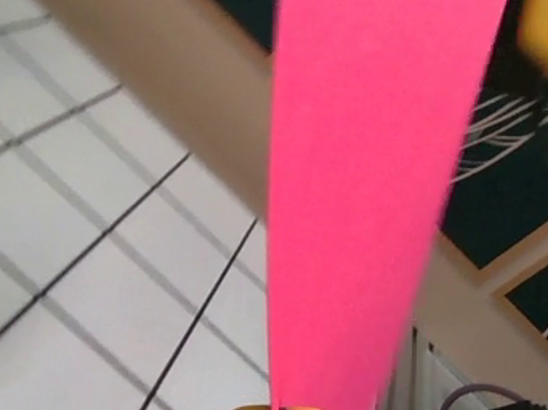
Relative to the camera, the spot at pixel <502, 156> sits at a depth of 70.1cm.
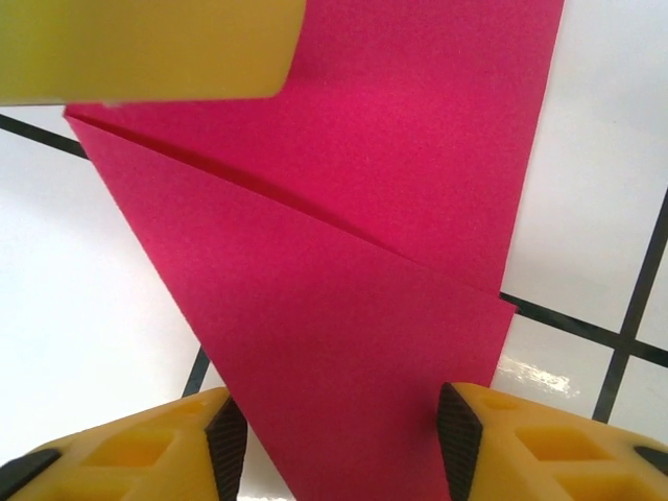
Relative to the camera, the spot at pixel <38, 372> sits at a depth of 11.3cm.
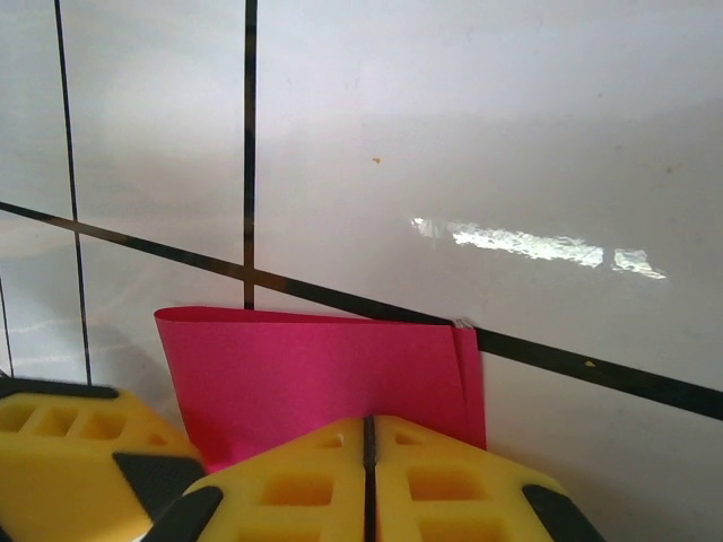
Relative to the camera, the paper near <316, 367> sits at a depth of 9.9cm.
